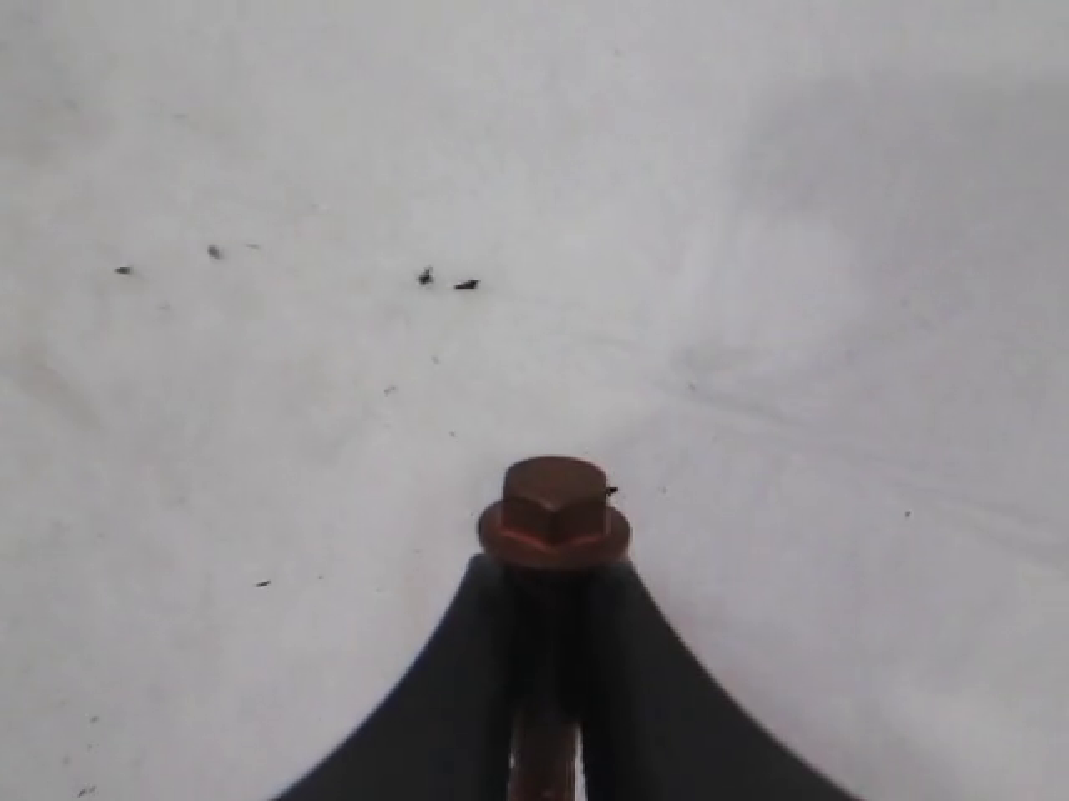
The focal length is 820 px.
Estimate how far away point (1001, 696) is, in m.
0.193
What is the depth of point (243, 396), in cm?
18.7
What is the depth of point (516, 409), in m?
0.188
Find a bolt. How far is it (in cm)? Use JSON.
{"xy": [555, 521], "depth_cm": 9.7}
